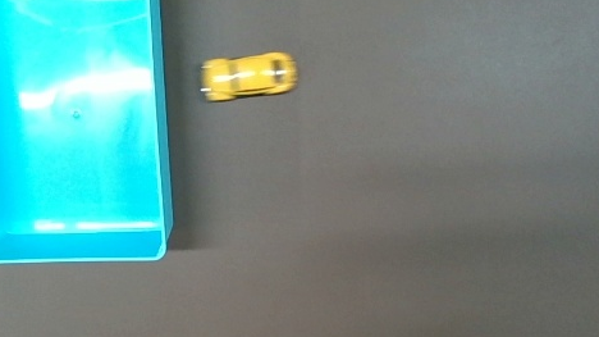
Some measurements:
Prompt: Cropping away the half of the image with the empty bin @ (45,144), which half would be kept, right or left?
Response: right

Prompt: Scanning this image left to right, as in English, would you reach the empty bin @ (45,144) before or after the centre?
Response: before

